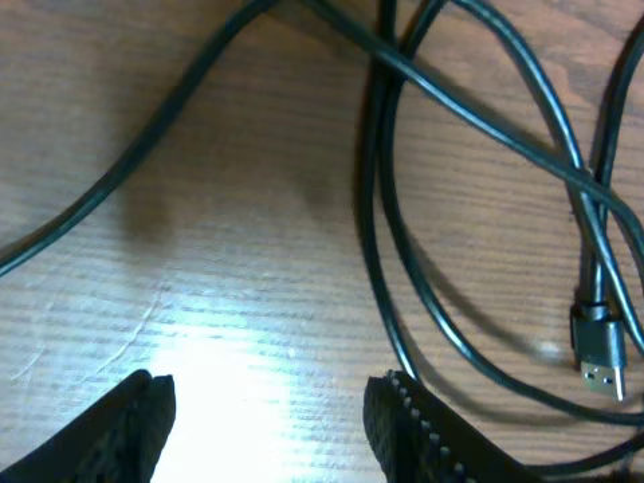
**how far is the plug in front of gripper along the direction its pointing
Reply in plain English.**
It's 2.1 inches.

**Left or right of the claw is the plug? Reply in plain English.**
Hmm, right.

